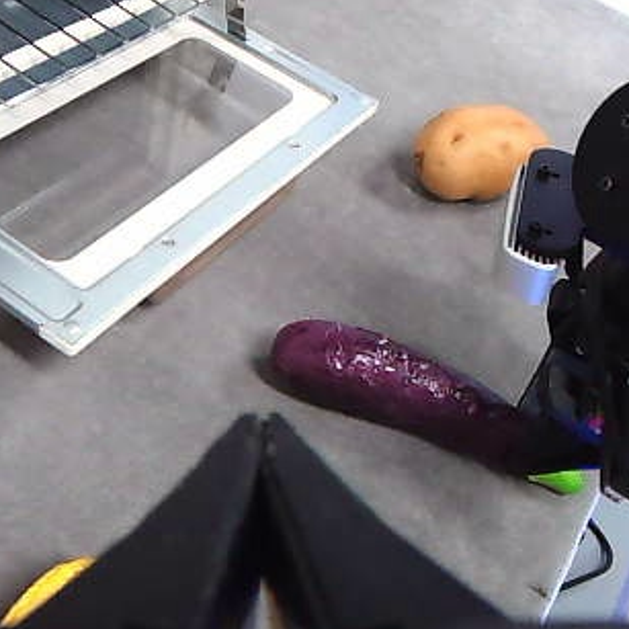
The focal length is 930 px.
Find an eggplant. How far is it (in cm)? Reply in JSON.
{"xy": [351, 369], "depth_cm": 45.9}
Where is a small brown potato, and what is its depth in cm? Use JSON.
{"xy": [470, 154], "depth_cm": 59.0}
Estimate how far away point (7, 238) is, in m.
0.45
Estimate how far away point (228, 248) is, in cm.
54.4
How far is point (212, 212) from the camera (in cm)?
49.2
